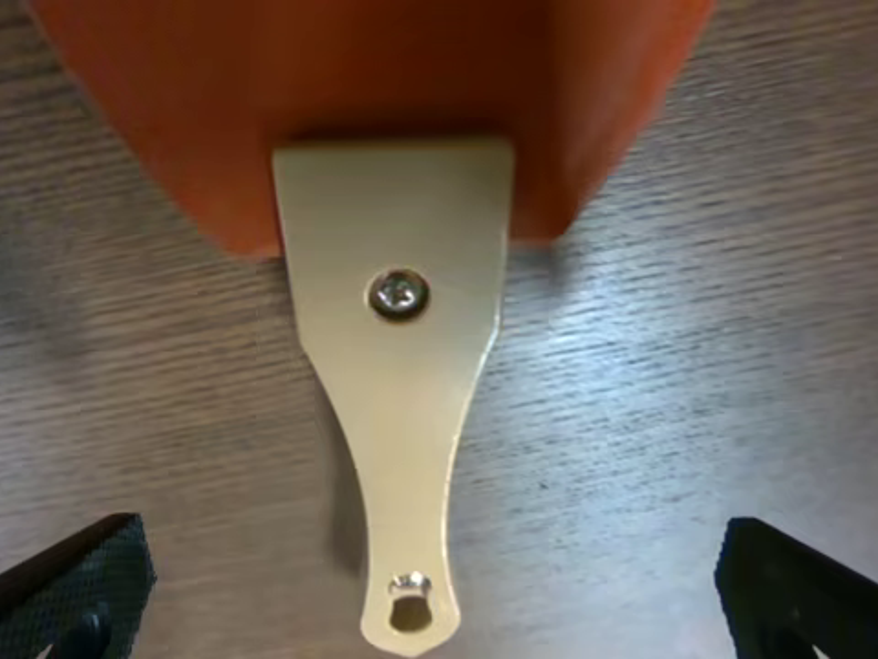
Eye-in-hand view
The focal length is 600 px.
you're the gripper. is the orange scraper at pixel (372, 136) less than 4 centimetres from your fingertips? Return a boolean. false
